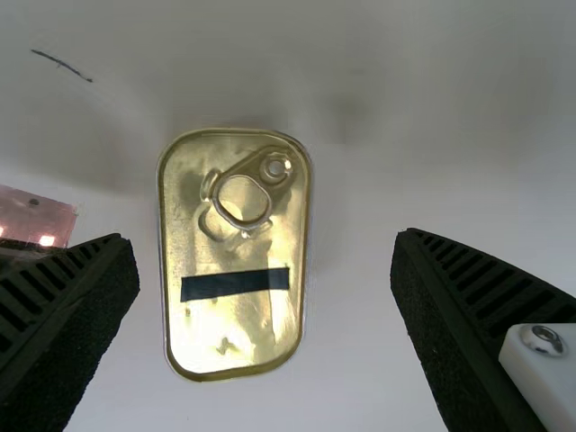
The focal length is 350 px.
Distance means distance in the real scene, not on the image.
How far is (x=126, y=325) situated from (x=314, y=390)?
0.131 metres

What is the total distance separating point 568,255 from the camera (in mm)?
281

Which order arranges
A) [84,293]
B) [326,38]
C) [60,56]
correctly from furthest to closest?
[326,38] → [60,56] → [84,293]

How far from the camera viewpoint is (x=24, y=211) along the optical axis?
0.157 metres

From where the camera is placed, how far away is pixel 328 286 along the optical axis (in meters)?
0.218

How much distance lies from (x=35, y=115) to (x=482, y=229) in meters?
0.269

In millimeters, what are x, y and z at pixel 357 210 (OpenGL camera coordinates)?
(42, 0, -210)

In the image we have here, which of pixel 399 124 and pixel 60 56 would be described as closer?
pixel 60 56

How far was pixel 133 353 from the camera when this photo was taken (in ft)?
0.623

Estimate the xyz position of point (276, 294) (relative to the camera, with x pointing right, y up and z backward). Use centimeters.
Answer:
(-0.6, -4.5, -18.8)

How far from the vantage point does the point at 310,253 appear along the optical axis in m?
0.208

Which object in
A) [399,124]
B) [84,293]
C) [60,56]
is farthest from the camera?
[399,124]

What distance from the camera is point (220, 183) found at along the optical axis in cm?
16.4

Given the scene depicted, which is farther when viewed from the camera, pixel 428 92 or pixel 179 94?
pixel 428 92

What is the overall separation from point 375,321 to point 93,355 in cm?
18.8

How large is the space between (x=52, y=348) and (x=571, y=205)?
1.091ft

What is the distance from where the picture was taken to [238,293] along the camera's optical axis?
7.09 inches

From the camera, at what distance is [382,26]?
18.6cm

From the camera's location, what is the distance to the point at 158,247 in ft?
0.588

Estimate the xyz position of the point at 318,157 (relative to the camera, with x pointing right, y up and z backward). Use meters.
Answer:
(0.017, 0.029, -0.193)

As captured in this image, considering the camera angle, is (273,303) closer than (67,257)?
No

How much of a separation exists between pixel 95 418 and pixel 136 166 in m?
0.143
